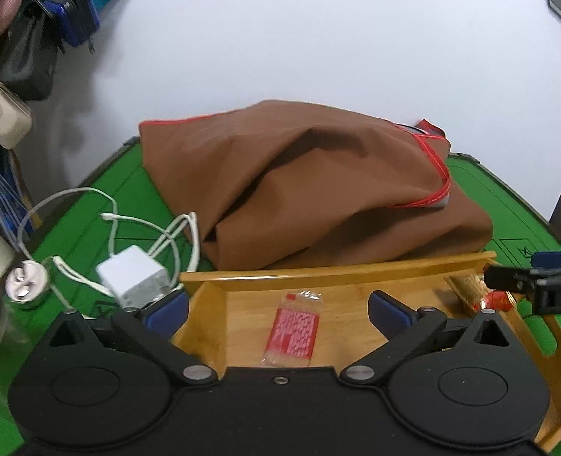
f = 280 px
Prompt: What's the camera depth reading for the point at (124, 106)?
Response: 60.1 centimetres

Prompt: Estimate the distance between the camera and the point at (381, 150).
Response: 28.6 centimetres

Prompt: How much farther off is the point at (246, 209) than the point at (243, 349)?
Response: 5.1 centimetres

